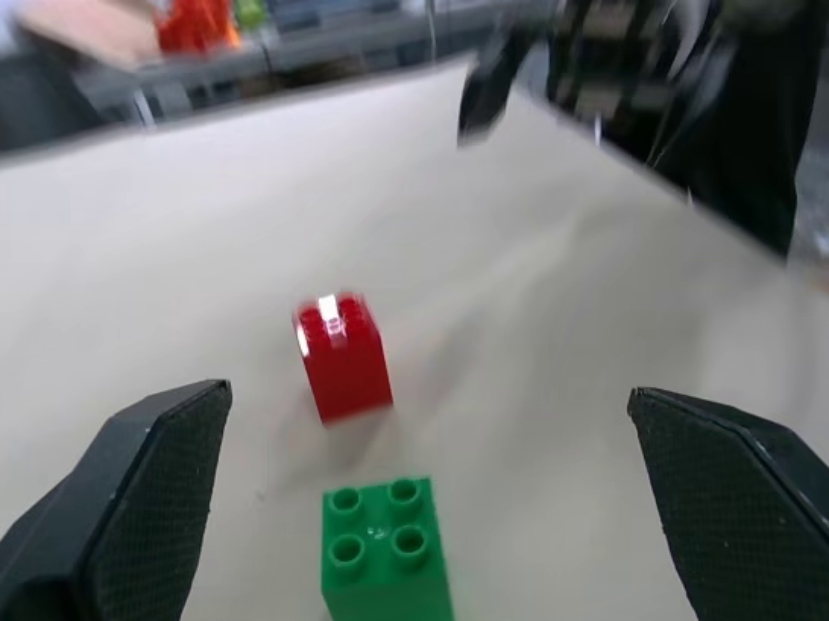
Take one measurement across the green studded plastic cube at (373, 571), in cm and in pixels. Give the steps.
Physical size ≈ 2.9 cm
Opposite edges: (322, 580), (443, 560)
Size in pixels = sqrt((443 - 322)^2 + (580 - 560)^2) = 123 px
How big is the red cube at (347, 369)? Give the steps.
Physical size ≈ 5.0 cm
Opposite edges: (326, 296), (360, 412)
Size in pixels = sqrt((360 - 326)^2 + (412 - 296)^2) = 121 px
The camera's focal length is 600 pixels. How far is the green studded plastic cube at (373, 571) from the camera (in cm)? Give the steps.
Depth = focal length * physical size / size in pixels = 600 * 2.9 / 123 = 14.1 cm
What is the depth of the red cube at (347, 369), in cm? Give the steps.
Depth = focal length * physical size / size in pixels = 600 * 5.0 / 121 = 24.8 cm
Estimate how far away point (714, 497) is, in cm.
7.9
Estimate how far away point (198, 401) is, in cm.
8.9
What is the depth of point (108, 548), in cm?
6.1
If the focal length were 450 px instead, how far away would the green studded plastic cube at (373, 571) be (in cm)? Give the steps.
Depth = focal length * physical size / size in pixels = 450 * 2.9 / 123 = 10.6 cm
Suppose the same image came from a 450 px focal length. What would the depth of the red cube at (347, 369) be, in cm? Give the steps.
Depth = focal length * physical size / size in pixels = 450 * 5.0 / 121 = 18.6 cm
